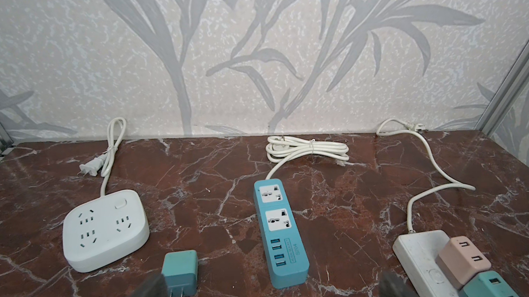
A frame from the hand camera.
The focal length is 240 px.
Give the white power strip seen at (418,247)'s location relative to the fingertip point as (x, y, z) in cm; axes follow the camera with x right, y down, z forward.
[20.7, 7.8, 24.8]

